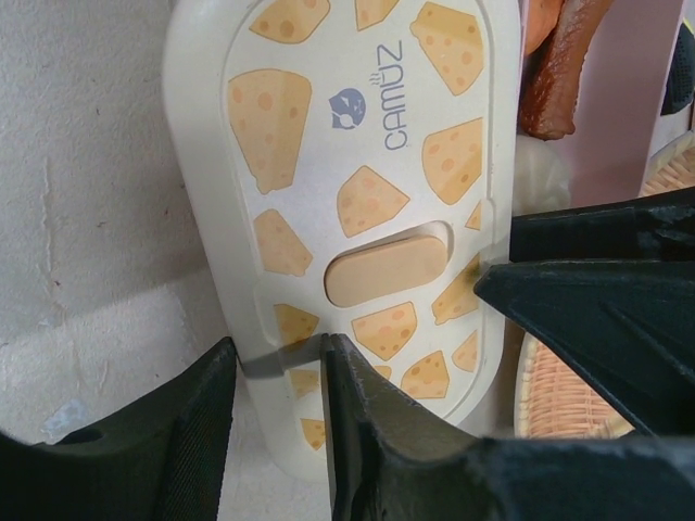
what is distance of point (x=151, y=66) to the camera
The z-distance from the camera to point (x=151, y=66) is 14.2 centimetres.
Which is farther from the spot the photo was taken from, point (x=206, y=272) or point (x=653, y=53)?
When point (x=206, y=272) and point (x=653, y=53) are compared by camera distance, the farther is point (x=653, y=53).
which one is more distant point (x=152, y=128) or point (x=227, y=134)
When point (x=152, y=128) and point (x=227, y=134) are compared by camera distance, the farther is point (x=152, y=128).
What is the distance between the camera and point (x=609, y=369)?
From the look of it, point (x=609, y=369) is 15.5 centimetres from the camera.
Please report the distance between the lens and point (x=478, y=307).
Point (x=478, y=307) lies at roughly 17.3 centimetres from the camera.
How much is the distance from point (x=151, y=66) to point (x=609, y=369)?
Between point (x=151, y=66) and point (x=609, y=369), the distance is 17.5 centimetres.
